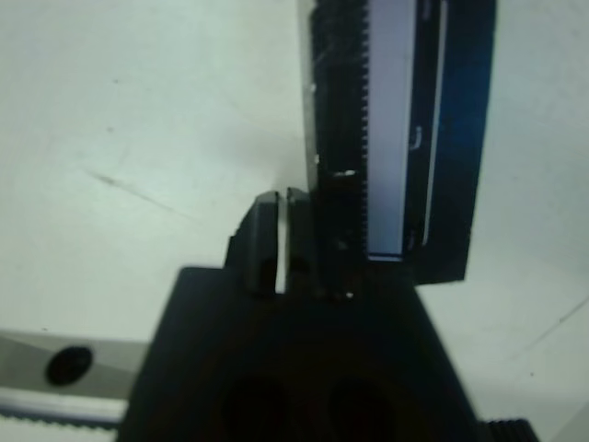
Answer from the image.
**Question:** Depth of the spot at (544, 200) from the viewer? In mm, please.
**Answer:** The spot at (544, 200) sits about 120 mm away.

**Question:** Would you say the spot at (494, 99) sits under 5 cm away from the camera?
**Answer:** No

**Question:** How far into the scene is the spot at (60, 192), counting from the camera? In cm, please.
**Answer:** About 11.1 cm.

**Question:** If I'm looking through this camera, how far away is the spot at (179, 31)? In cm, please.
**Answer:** I'd say 9.4 cm.

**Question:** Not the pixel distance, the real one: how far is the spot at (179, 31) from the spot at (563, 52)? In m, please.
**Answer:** Somewhere around 0.145 m.

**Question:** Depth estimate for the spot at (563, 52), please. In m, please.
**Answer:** Roughly 0.099 m.

